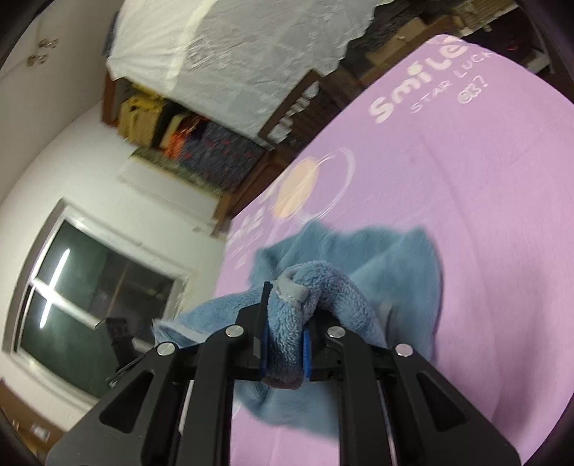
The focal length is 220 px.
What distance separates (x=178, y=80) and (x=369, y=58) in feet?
2.85

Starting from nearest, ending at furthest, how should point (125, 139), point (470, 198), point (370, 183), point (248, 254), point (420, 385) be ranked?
point (420, 385), point (470, 198), point (370, 183), point (248, 254), point (125, 139)

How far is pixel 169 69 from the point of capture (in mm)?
709

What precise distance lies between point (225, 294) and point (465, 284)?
54.9 centimetres

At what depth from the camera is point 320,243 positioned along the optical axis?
0.924ft

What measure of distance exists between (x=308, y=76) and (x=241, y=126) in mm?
462

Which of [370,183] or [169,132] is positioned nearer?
[370,183]

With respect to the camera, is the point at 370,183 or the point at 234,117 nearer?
the point at 370,183

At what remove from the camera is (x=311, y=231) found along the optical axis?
299 mm

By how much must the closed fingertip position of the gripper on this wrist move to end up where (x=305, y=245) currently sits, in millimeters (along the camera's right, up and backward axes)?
(27, 24, -168)

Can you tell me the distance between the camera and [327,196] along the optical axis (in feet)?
1.19

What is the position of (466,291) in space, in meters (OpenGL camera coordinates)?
(0.141, -0.043, -0.124)

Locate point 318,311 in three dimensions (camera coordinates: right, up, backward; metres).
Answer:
(0.015, -0.033, -0.093)

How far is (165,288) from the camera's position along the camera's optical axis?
1.25m

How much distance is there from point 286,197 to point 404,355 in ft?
1.50

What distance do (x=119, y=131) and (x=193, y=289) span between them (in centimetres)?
129.0

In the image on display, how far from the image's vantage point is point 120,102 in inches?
43.57

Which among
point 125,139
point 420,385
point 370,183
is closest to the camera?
point 420,385

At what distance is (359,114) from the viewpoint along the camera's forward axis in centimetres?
36.9

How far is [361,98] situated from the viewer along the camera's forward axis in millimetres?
380

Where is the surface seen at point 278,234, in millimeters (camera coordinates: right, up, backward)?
(-12, 3, -455)

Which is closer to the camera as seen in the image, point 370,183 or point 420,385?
point 420,385

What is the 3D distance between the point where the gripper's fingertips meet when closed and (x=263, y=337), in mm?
53

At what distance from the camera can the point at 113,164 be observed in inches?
45.26

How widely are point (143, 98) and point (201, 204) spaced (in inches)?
34.49

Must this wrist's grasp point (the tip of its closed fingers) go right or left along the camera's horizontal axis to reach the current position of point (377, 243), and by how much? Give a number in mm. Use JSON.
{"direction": "right", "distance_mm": 92}

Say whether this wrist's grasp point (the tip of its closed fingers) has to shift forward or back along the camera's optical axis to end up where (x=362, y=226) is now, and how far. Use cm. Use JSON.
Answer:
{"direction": "forward", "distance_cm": 13.2}
